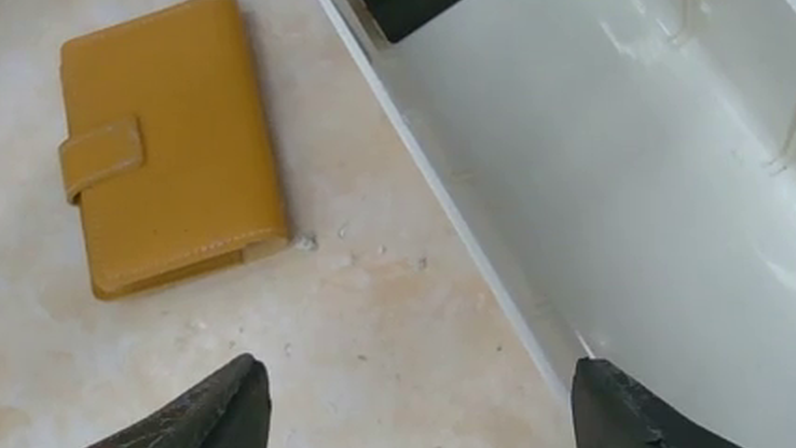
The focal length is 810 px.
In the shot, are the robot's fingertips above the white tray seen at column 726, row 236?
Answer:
no
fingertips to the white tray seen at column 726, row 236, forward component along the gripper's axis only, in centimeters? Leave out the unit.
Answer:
9.6
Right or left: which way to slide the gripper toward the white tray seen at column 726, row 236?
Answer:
right
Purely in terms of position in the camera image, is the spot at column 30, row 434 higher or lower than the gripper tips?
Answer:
lower
